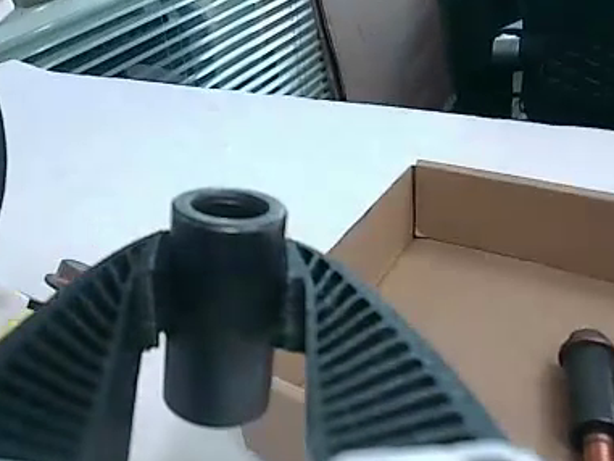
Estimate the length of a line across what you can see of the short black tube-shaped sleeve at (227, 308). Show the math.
Actual size: about 2.0 cm
Opposite edges: (167, 306), (284, 311)
Apparent size = sqrt((284 - 167)^2 + (311 - 306)^2) = 117 px
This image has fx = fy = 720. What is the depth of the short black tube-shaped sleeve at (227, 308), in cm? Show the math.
Distance = focal length * actual size / apparent size = 720 * 2.0 / 117 = 12.3 cm
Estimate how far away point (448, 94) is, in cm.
141.9
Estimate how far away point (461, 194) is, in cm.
33.1
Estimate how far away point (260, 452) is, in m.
0.25
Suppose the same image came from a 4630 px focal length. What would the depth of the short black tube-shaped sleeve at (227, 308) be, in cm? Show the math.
Distance = focal length * actual size / apparent size = 4630 * 2.0 / 117 = 79.1 cm
